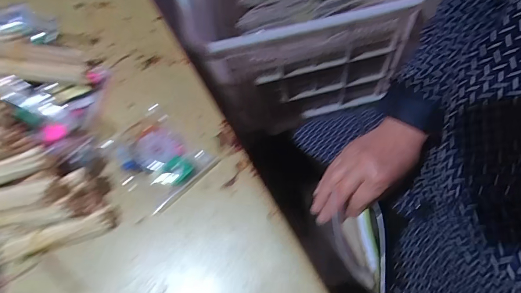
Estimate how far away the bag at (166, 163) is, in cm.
35.1
